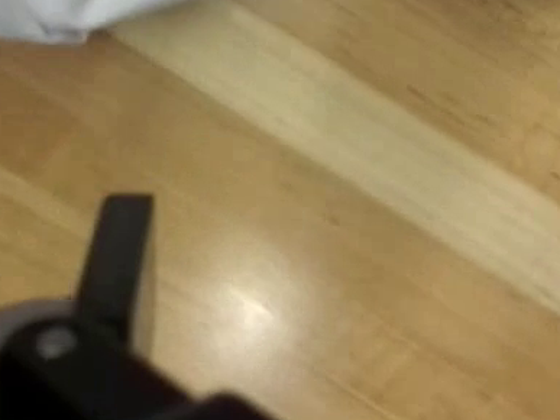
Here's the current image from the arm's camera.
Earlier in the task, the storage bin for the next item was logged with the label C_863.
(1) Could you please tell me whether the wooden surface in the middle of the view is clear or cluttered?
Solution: The wooden surface in the middle of the view is clear.
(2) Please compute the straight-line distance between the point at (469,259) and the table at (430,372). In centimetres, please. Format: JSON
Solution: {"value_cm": 3.7}
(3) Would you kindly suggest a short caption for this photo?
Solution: Gripper above a wooden surface
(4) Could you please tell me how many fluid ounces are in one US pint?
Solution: 16 US fluid ounces
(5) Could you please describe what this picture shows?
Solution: A dark gripper finger is seen over a light brown wooden surface with a paler diagonal strip and a bright reflection, while part of something whitish shows at the top left.
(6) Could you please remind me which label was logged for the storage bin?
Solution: C_863
